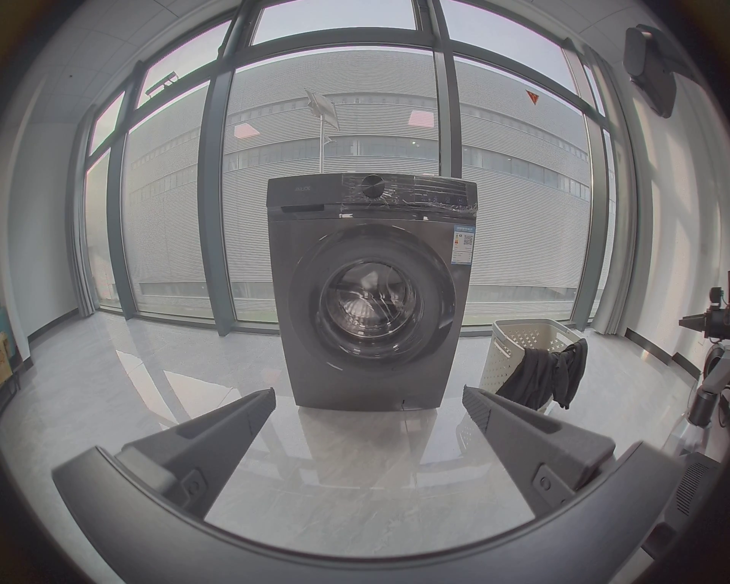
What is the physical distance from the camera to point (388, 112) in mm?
911

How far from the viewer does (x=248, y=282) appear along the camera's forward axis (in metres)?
1.257

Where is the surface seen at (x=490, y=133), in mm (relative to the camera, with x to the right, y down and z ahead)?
(803, -1009, 905)

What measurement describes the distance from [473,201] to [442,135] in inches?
32.10

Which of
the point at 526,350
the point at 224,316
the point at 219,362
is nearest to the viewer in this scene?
the point at 526,350

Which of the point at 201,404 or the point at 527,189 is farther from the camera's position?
the point at 527,189

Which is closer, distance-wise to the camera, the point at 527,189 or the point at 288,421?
the point at 288,421

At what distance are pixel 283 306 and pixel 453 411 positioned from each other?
771 millimetres

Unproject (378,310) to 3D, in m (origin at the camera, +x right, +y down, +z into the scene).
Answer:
(0.044, 0.054, 0.594)

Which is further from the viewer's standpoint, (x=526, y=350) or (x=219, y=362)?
(x=219, y=362)

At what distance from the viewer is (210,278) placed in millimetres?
1095

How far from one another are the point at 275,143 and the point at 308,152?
0.237 meters

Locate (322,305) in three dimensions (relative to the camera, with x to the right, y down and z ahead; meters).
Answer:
(-0.125, 0.041, 0.580)

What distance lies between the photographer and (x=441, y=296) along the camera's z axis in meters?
0.563

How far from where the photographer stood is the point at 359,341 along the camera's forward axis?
63.1cm

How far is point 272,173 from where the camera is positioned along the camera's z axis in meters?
1.037

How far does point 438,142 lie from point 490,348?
1161 millimetres

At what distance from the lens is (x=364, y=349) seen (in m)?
0.626

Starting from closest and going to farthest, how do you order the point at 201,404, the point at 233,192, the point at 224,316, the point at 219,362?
the point at 201,404 < the point at 219,362 < the point at 233,192 < the point at 224,316

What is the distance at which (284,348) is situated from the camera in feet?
2.057

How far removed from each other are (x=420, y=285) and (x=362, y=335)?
243 mm

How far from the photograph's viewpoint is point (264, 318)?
1339 mm

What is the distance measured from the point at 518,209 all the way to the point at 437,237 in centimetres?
110.0
